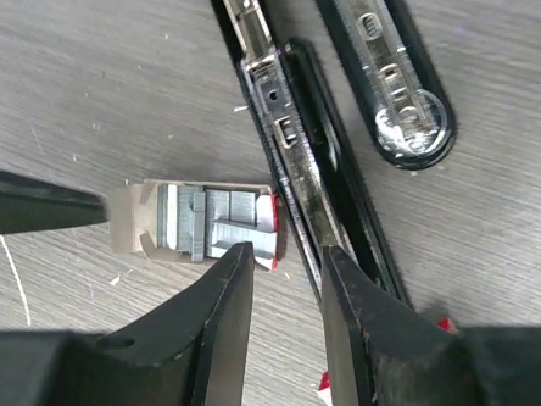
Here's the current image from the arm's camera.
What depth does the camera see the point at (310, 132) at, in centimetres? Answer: 19.5 centimetres
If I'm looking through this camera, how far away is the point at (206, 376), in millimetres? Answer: 73 millimetres
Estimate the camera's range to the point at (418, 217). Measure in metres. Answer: 0.214 metres
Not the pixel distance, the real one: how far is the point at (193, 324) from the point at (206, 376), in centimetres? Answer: 1.4 centimetres
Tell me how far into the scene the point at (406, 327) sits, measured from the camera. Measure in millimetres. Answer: 81 millimetres
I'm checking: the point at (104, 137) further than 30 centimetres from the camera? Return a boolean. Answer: False
